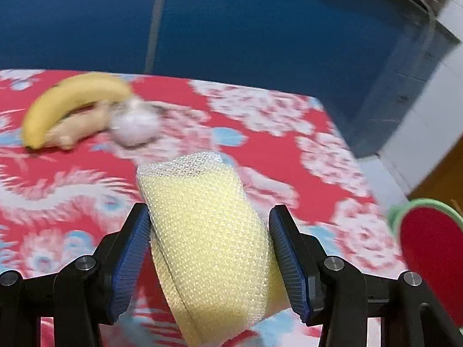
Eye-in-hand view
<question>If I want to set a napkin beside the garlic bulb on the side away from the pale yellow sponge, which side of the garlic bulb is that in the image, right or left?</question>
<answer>left</answer>
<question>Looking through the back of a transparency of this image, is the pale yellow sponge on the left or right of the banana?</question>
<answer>left</answer>
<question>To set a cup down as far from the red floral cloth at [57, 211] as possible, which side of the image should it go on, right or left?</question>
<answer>right</answer>
